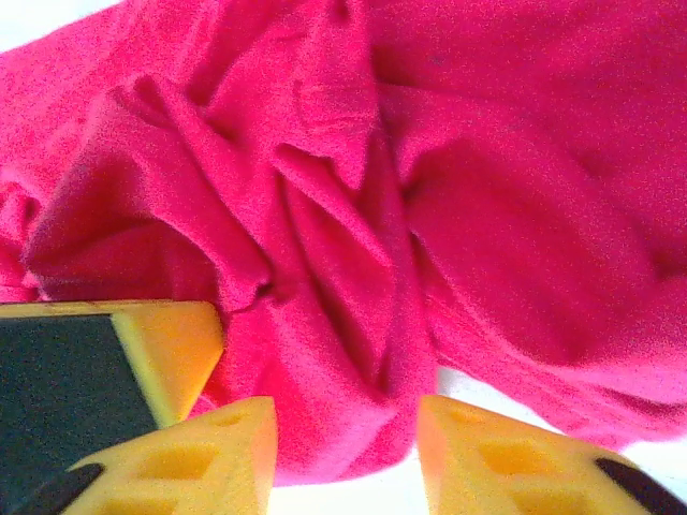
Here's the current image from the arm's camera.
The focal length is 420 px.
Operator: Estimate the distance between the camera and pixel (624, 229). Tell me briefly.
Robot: 0.099 m from the camera.
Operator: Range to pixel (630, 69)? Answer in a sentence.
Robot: The depth is 0.096 m.
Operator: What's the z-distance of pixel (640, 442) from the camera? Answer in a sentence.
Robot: It's roughly 0.112 m from the lens.
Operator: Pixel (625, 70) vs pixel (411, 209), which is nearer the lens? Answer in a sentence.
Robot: Pixel (625, 70) sits closer.
